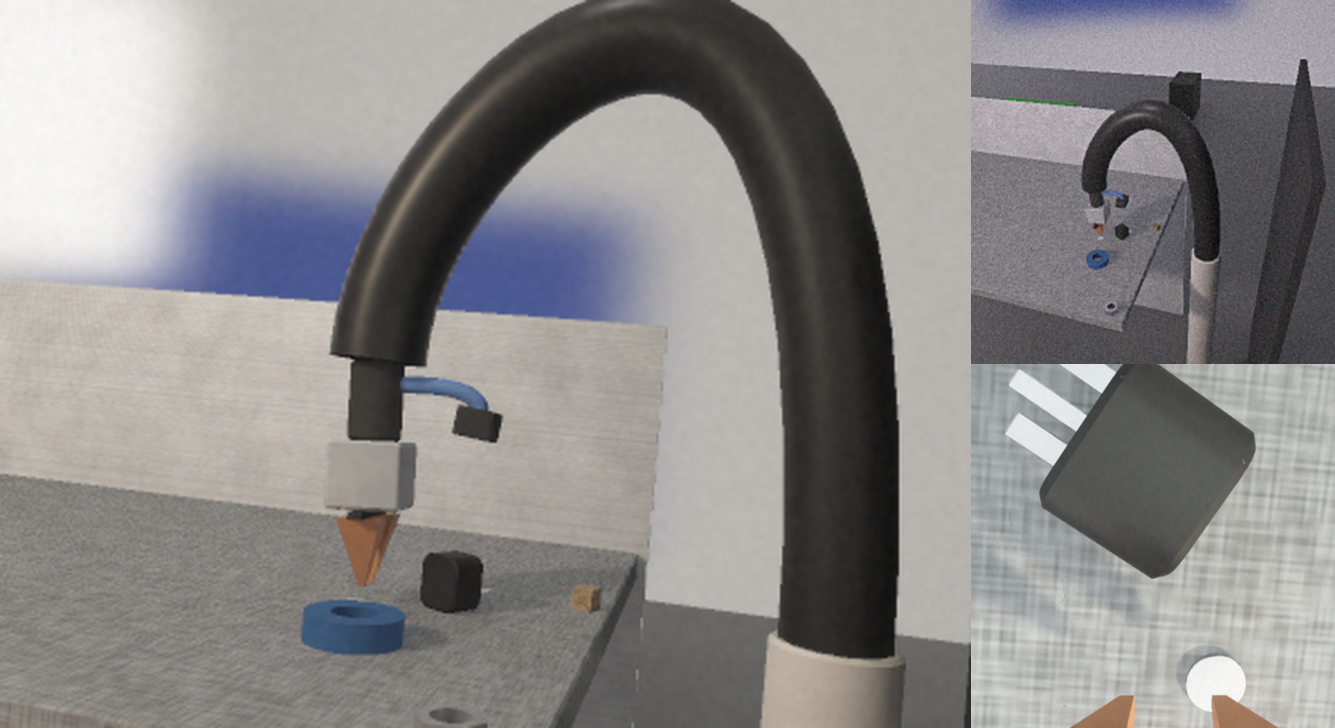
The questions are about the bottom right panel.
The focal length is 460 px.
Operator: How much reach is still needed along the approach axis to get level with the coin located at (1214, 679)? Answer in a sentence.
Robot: In the gripper's forward direction, the gap from the tips to the coin located at (1214, 679) measures 11 millimetres.
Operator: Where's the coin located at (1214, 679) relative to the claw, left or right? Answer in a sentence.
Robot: Compared with the jaws, the coin located at (1214, 679) is off to the right.
